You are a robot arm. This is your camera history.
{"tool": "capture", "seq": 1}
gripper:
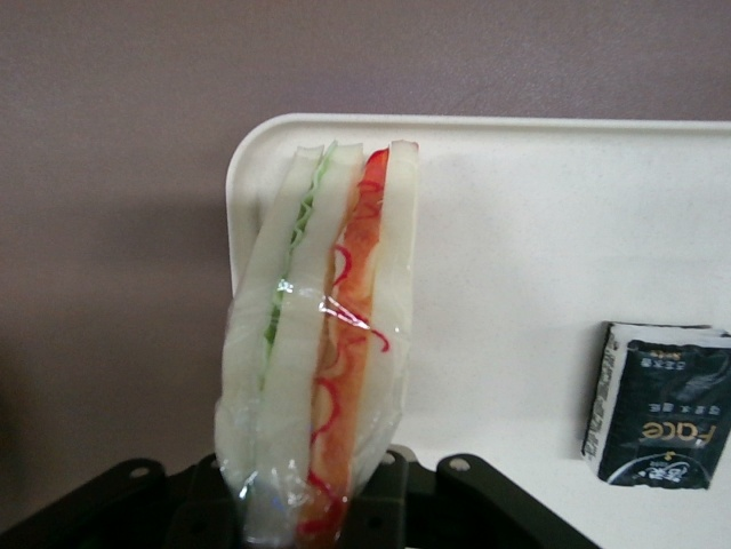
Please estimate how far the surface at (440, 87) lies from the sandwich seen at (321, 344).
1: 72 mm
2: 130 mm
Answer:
2
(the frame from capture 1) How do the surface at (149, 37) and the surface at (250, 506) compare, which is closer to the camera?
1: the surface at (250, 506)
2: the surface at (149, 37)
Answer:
1
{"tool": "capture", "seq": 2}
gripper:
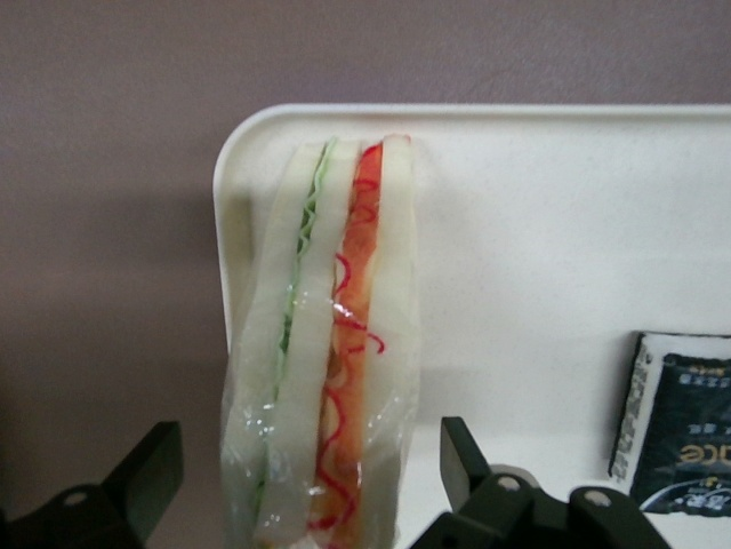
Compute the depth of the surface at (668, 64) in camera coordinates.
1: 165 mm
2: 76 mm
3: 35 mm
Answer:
1
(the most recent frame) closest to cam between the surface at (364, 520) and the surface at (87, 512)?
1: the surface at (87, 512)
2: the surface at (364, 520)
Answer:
1
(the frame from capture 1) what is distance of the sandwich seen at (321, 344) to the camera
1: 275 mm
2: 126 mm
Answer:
2
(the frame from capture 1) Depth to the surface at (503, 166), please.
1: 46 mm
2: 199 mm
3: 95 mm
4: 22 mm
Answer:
2
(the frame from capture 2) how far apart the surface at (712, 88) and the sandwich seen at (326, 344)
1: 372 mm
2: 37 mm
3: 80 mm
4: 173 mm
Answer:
4
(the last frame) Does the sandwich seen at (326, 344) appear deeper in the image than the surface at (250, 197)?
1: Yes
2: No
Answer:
2
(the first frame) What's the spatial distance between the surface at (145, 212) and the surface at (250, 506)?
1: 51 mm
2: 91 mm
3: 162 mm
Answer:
3
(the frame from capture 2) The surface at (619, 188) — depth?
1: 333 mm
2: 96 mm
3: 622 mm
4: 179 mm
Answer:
4
